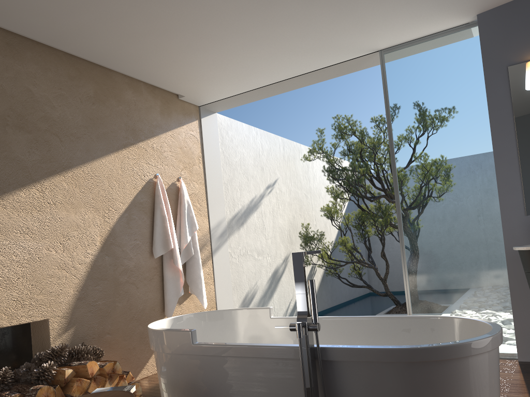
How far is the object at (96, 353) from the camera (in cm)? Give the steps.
Endpoints: (96, 346), (96, 361)
Actual size ≈ 12.7 cm
Size in the image = 361 - 346 = 15 px
Focal length ≈ 460 px
Depth = focal length × actual size / size in the image = 460 × 12.7 / 15 = 389.5 cm
